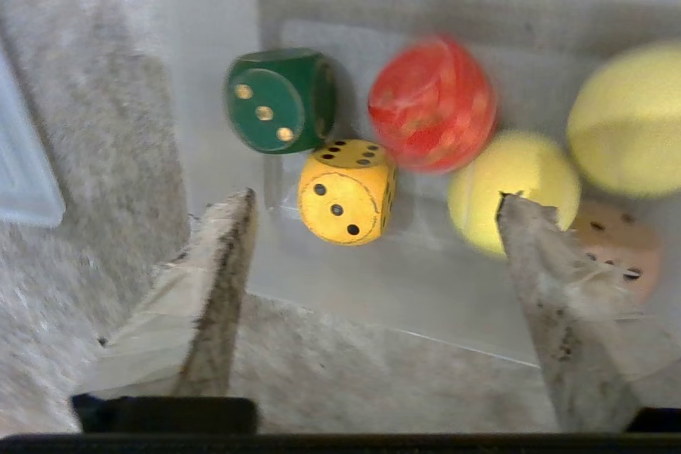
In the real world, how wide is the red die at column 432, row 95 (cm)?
My estimate is 5.1 cm.
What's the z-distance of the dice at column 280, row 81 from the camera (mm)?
It's about 195 mm away.
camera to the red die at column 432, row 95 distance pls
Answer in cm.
Roughly 16.6 cm.
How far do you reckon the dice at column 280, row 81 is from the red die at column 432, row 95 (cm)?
Close to 7.5 cm.
